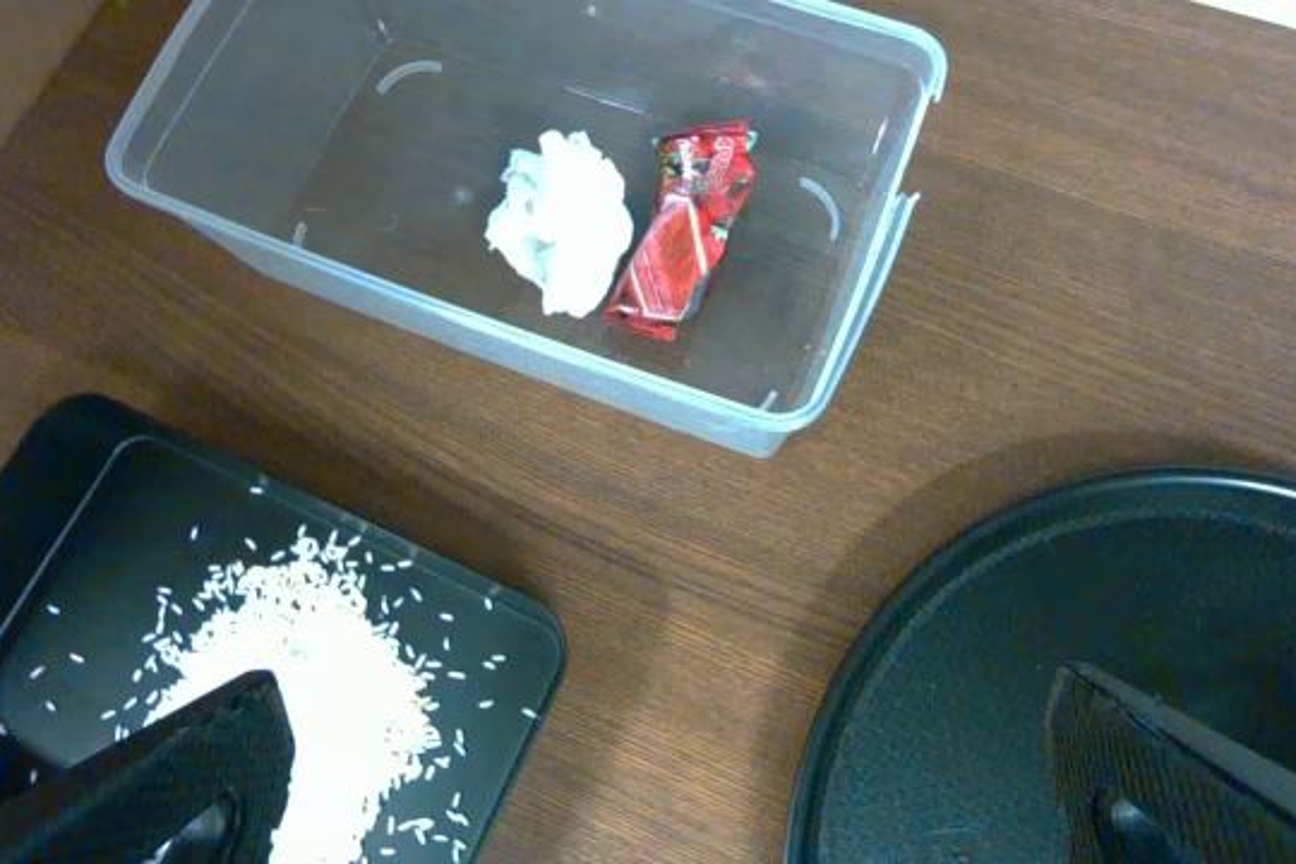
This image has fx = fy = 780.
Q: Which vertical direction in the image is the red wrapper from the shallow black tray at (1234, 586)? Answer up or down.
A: up
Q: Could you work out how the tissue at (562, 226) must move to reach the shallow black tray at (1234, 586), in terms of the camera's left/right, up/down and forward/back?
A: right 30.7 cm; down 16.8 cm; back 2.3 cm
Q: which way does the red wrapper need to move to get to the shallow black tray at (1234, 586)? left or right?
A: right
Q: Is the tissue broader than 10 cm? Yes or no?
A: no
